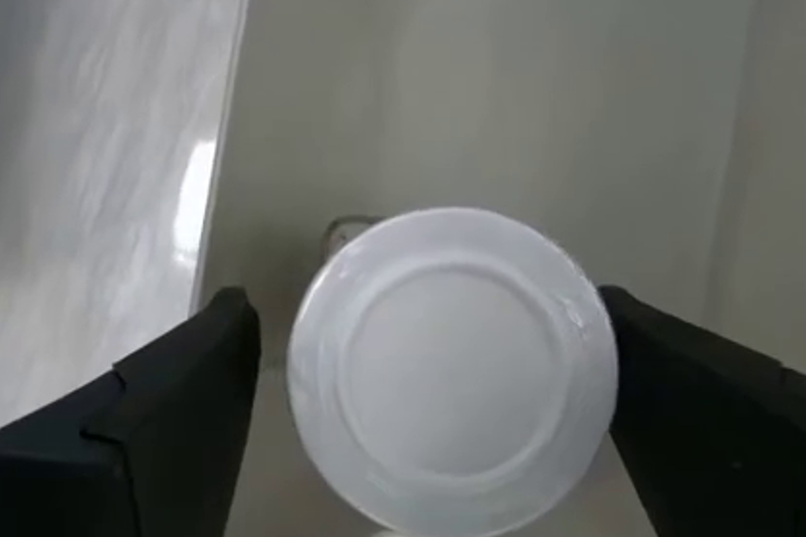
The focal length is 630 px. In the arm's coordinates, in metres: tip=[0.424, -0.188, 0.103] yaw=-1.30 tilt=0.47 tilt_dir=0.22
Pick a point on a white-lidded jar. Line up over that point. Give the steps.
White-lidded jar: pixel (453, 366)
Spot straight below the gripper: (420, 324)
Gap right in the picture ≈ 0.000 m
Gap up in the picture ≈ -0.003 m
Picture right, in the arm's axes = (cos(yaw), sin(yaw)) = (cos(-1.30), sin(-1.30)) = (0.267, -0.964)
Picture up, in the arm's axes = (-sin(yaw), cos(yaw)) = (0.964, 0.267)
Move = gap right × picture right + gap up × picture up = 0.000 × (0.267, -0.964) + (-0.003) × (0.964, 0.267) = (-0.003, -0.001) m
New position = tip + move = (0.424, -0.188) + (-0.003, -0.001) = (0.421, -0.189) m
Distance to move = √((-0.003)² + (-0.001)²) = 0.003 m
Lined up to begin with (within 0.02 m)? 0.003 < 0.02, so yes
